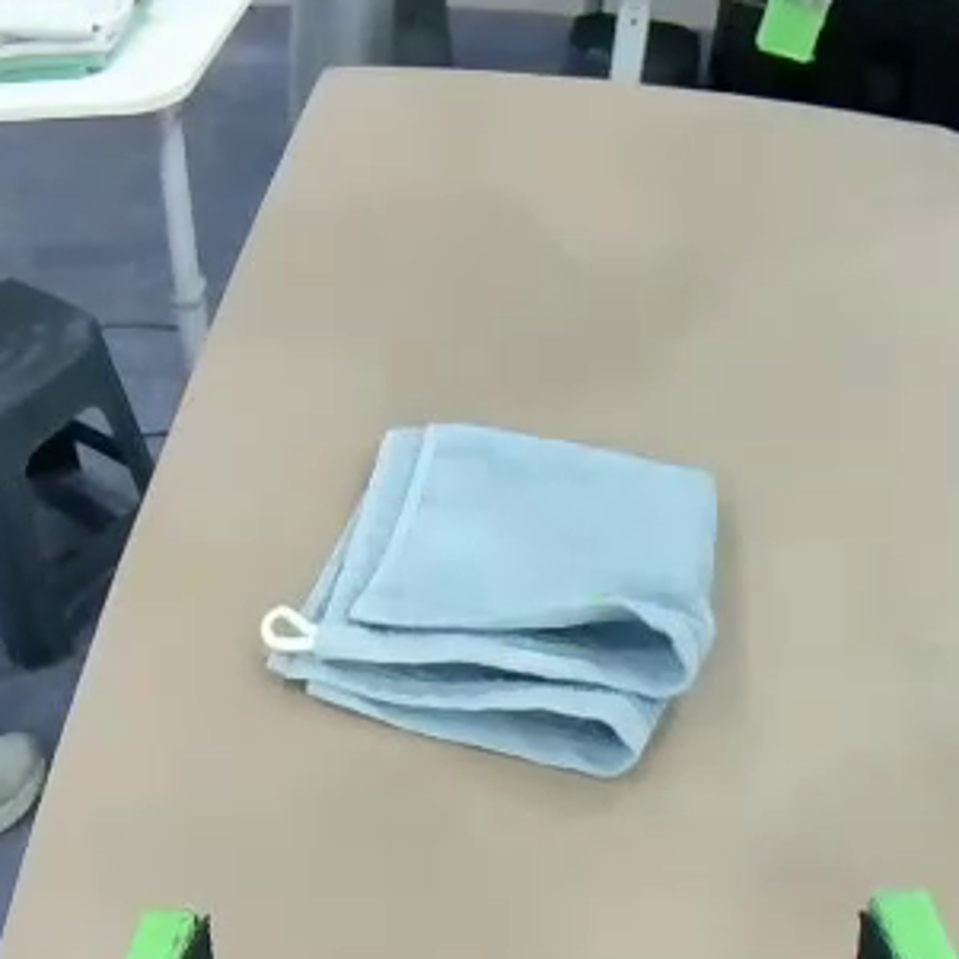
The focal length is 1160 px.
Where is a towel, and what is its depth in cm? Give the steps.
Location: (508, 606)
Opposite edges: (335, 551), (711, 637)
Apparent span = √((711 - 335)² + (637 - 551)²) = 386 px
True span ≈ 19.0 cm
Depth = focal length × true span / apparent span = 1160 × 19.0 / 386 = 57.1 cm
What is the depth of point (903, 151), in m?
0.919
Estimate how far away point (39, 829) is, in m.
0.461
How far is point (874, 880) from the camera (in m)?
0.477
